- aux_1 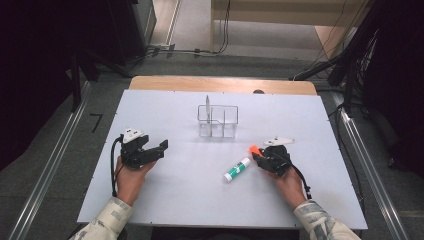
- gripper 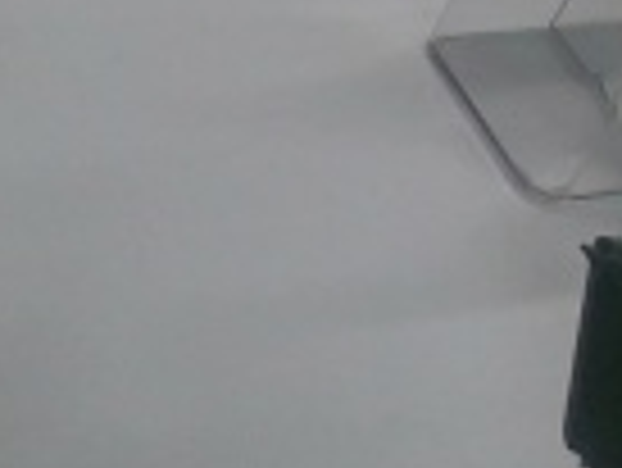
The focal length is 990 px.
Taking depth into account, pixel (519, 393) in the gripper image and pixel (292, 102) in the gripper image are 85 mm apart.
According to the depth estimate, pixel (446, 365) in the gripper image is 203 mm from the camera.
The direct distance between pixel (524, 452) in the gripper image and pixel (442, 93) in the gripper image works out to 100 mm.
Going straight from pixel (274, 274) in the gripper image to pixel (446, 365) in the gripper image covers 39 mm.
